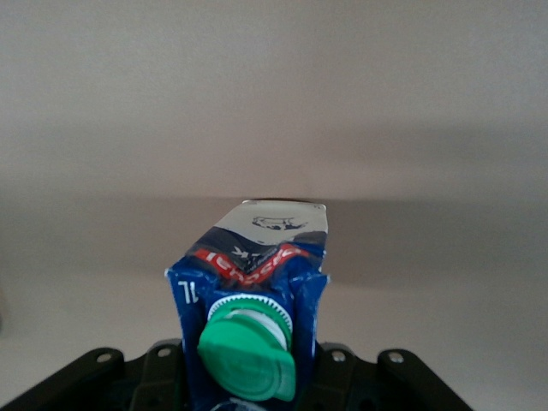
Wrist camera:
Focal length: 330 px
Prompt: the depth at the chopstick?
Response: I can't spot any chopstick.

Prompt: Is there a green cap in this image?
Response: yes

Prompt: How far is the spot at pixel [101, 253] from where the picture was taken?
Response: 34.0 centimeters

